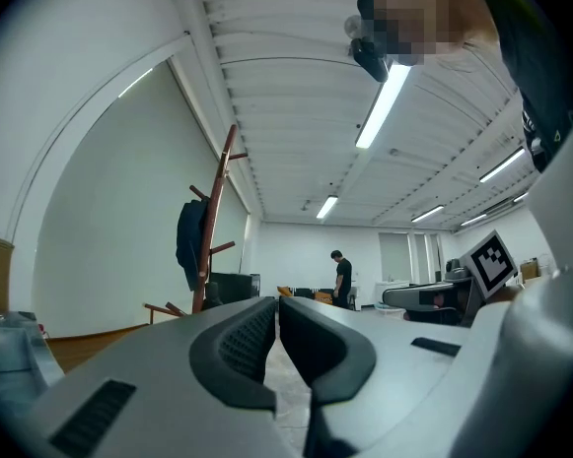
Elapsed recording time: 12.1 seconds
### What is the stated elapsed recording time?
The stated elapsed recording time is 12.1 seconds.

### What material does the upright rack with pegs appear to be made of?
Wood

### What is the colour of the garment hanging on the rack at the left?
Dark navy blue

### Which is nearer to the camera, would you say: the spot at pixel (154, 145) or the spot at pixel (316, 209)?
spot at pixel (154, 145)

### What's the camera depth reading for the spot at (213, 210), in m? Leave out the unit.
0.48

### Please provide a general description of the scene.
The photo shows a bright indoor room with white walls and a white ceiling fitted with long tube lights, viewed past the dark jaws of a gripper. A coat rack stands to the left, a person stands in the background, and a black-and-white square marker is visible to the right. Part of another person appears at the top right, close to the camera.

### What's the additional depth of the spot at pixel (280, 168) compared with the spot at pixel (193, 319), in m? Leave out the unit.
2.63

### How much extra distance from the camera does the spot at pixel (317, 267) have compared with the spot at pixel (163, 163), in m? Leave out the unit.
3.59

